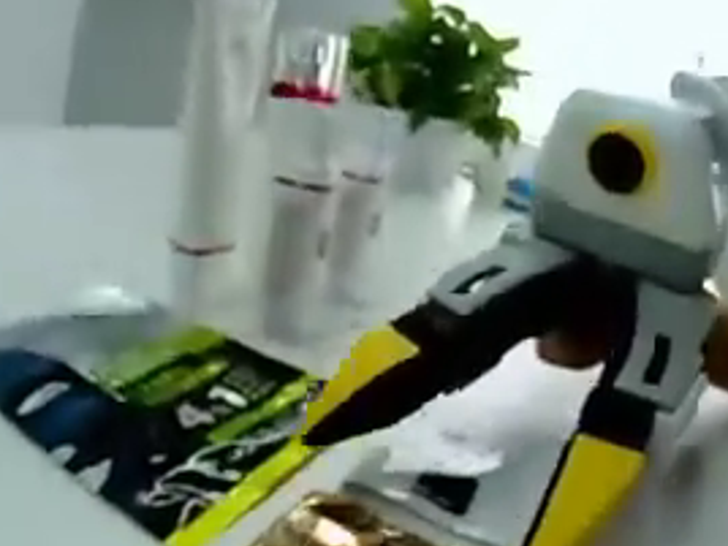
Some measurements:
Prompt: Is the dark green-printed packet @ <150, 416> more than 0.1 m from where the picture was taken?
Response: yes

Prompt: If you stretched a string from the dark green-printed packet @ <150, 416> straight to the potted plant @ <438, 69>, how long would it be?
Response: 0.873 m

Prompt: Estimate how far from the lens the surface at <305, 308> is.
Response: 0.299 m

Prompt: From the camera's point of view, is the tall white tube @ <221, 126> or the potted plant @ <438, 69> farther away?
Response: the potted plant

